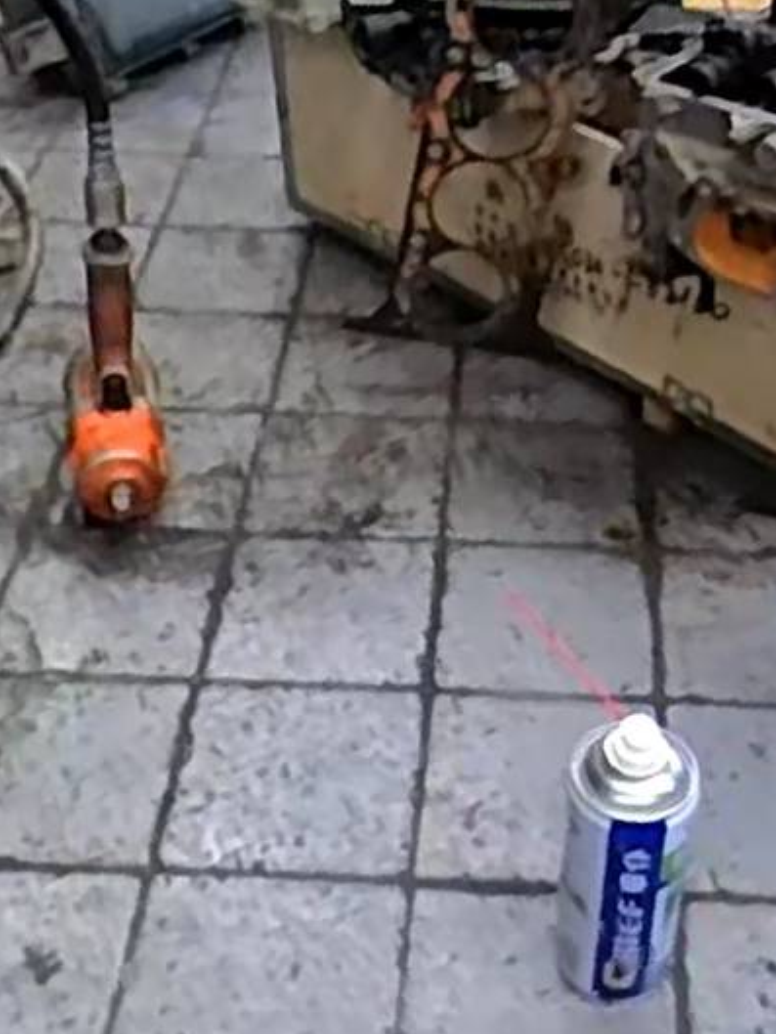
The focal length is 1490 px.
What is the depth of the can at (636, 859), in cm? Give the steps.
Edge pixels: (638, 711), (615, 1003)
Actual span parallel to the image plane ≈ 15.3 cm
Apparent span = √((638 - 615)² + (1003 - 711)²) = 293 px
Depth = focal length · actual span / apparent span = 1490 · 15.3 / 293 = 77.8 cm
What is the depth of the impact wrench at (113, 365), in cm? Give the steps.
Edge pixels: (94, 230), (123, 528)
Actual span parallel to the image plane ≈ 22.6 cm
Apparent span = √((123 - 94)² + (528 - 230)²) = 299 px
Depth = focal length · actual span / apparent span = 1490 · 22.6 / 299 = 112.6 cm
